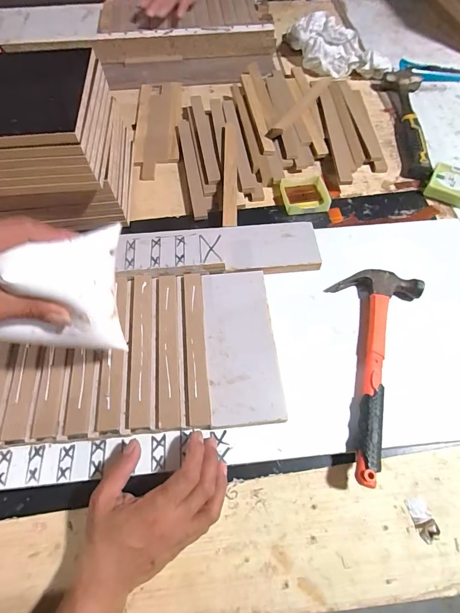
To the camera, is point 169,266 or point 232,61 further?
point 232,61

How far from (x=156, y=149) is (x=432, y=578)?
67.8 centimetres

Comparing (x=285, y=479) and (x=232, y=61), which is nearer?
(x=285, y=479)

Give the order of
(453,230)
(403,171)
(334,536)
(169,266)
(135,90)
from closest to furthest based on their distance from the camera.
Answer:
(334,536) → (169,266) → (453,230) → (403,171) → (135,90)

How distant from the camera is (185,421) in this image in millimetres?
348

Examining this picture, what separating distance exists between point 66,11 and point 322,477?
1.11 meters

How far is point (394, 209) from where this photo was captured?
1.747 feet

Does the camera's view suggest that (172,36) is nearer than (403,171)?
No

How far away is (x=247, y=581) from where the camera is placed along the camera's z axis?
315 mm

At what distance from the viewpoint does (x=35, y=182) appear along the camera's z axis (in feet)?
1.38

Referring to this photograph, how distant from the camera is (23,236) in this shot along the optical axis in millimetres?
254

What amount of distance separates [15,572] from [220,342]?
0.29 meters

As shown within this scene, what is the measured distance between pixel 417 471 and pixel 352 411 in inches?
3.60

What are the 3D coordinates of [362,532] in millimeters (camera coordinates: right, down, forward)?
(131, 223, 335)

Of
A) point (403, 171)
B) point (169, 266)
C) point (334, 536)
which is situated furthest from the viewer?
point (403, 171)

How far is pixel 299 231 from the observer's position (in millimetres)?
469

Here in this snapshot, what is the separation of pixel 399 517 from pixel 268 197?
0.46 m

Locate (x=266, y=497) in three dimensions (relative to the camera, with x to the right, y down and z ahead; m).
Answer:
(0.037, 0.198, 0.351)

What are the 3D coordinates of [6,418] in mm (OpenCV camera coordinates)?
(-229, 114, 347)

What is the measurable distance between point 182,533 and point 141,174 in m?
0.52

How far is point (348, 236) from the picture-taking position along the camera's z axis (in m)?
0.49

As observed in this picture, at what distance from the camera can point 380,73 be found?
2.278ft

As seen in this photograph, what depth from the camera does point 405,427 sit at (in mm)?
368
